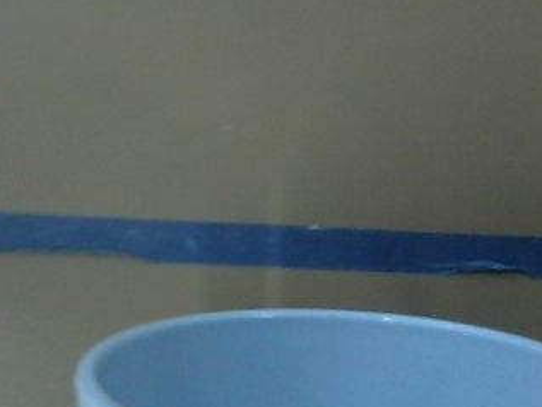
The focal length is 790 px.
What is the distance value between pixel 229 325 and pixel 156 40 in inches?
2.75

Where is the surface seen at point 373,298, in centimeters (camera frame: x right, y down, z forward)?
(2.4, 2.2, 18.3)

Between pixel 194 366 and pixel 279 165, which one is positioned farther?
pixel 279 165

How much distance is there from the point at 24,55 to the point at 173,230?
50 millimetres

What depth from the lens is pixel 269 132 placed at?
0.182 meters

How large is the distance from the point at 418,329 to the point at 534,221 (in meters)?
0.055

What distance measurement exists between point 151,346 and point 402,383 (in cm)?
4.9

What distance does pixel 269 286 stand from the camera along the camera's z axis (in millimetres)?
181

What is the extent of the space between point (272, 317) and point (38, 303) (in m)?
0.061

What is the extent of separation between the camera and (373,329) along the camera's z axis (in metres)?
0.144

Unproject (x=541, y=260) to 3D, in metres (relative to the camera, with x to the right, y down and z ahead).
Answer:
(0.063, 0.013, 0.186)

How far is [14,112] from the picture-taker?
0.582 feet

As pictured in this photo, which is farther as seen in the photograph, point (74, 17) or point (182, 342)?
point (74, 17)

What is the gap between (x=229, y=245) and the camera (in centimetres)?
18.0

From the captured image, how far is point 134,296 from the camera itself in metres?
0.178

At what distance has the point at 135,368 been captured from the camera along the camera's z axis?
0.490 feet

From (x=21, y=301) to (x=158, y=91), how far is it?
0.056 m

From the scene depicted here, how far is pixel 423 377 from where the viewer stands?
0.144 m

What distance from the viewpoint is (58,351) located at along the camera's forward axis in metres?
0.176

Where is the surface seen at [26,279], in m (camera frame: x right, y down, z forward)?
(-0.055, 0.017, 0.176)

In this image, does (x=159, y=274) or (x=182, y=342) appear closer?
(x=182, y=342)
